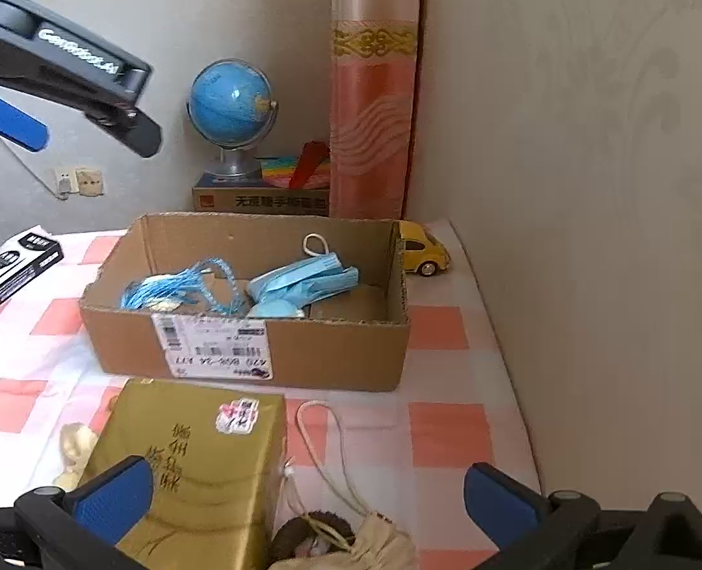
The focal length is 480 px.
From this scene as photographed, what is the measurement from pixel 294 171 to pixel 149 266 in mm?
745

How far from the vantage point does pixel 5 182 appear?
1.250 metres

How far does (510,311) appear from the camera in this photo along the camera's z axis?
37.4cm

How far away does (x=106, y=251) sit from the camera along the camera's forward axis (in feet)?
1.577

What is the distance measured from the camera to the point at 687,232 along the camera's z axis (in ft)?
0.553

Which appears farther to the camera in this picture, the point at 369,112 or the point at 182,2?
the point at 182,2

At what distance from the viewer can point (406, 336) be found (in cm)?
30.7

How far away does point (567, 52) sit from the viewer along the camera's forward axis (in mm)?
272

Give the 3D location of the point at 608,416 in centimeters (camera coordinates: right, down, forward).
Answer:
(13.5, 6.3, 21.9)

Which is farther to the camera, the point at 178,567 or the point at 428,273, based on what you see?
the point at 428,273

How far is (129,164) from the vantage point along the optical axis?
49.89 inches

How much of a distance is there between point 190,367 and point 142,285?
10.3cm

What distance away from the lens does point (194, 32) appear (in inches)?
42.57

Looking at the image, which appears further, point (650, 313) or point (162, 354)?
point (162, 354)

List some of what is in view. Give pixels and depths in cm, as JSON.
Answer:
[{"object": "yellow toy car", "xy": [425, 251], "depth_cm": 46.1}, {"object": "globe", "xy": [233, 101], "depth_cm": 100.6}, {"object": "gold box", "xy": [191, 472], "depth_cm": 20.6}, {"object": "blue tassel", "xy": [171, 290], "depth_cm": 38.5}, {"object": "cream drawstring pouch", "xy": [360, 556], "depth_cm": 20.7}, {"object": "open cardboard box", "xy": [249, 355], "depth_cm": 31.5}]

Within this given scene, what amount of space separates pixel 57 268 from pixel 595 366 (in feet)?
1.672

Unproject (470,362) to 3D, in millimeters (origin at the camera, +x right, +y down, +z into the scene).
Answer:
(94, 59, 368)

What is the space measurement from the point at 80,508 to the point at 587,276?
26.7 cm
